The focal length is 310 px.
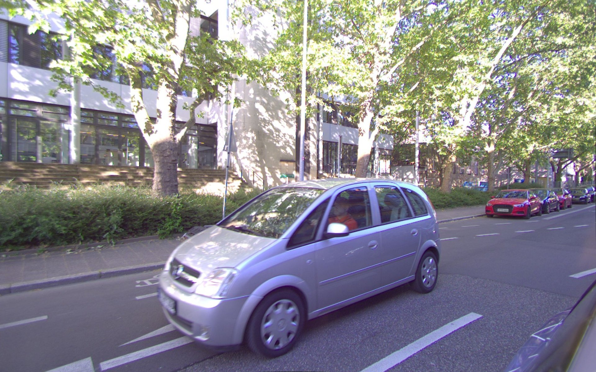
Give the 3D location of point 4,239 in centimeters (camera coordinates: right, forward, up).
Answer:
(-559, 596, -107)

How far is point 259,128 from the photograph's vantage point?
19.2 m

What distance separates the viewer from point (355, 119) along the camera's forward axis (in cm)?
1329

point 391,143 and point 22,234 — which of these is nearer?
point 22,234

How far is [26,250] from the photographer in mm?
6124

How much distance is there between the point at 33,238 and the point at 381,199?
715cm

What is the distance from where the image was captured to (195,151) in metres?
22.6

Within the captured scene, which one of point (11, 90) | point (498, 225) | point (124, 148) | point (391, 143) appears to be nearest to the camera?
point (498, 225)

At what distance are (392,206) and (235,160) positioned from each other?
15.6 m

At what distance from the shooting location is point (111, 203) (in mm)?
7135

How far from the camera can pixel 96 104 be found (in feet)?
58.3

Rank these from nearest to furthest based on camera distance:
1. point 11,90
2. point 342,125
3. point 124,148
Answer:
1. point 11,90
2. point 124,148
3. point 342,125

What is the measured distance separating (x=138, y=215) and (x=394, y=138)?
34.4 metres

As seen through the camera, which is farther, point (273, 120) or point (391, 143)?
point (391, 143)

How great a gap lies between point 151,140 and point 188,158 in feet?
47.4

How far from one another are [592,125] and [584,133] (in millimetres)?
3470

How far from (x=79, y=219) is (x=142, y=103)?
366 cm

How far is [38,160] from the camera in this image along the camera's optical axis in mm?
15179

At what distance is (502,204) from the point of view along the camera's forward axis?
15097 millimetres

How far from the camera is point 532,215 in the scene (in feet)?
48.3

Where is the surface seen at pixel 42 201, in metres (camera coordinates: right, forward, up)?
(-5.33, 6.51, -0.39)

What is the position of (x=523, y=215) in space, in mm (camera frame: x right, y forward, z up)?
(11710, 15712, -1620)

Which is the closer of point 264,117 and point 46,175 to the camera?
point 46,175
